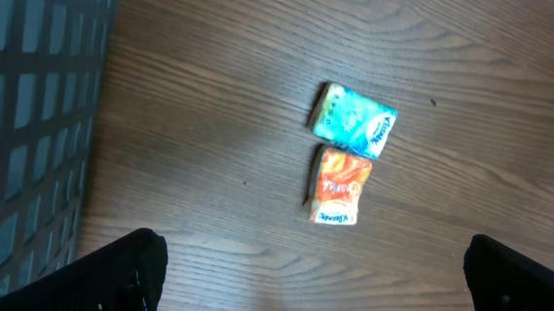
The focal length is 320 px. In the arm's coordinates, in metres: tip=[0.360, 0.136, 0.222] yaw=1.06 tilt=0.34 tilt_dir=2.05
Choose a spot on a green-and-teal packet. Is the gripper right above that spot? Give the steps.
Green-and-teal packet: at (351, 120)
Spot straight below the gripper: (268, 132)
Offset right in the picture ≈ 0.077 m
Offset up in the picture ≈ 0.013 m
Picture right, in the arm's axes = (cos(yaw), sin(yaw)) = (cos(1.06), sin(1.06)) = (0.489, 0.872)
Picture up, in the arm's axes = (-sin(yaw), cos(yaw)) = (-0.872, 0.489)
Move = offset right * picture right + offset up * picture up = 0.077 * (0.489, 0.872) + 0.013 * (-0.872, 0.489) = (0.026, 0.074) m
Goal = tip + move = (0.360, 0.136) + (0.026, 0.074) = (0.386, 0.210) m
Distance to move = sqrt(0.026^2 + 0.074^2) = 0.078 m
Lined up (within 0.02 m)? 0.078 >= 0.02, so no
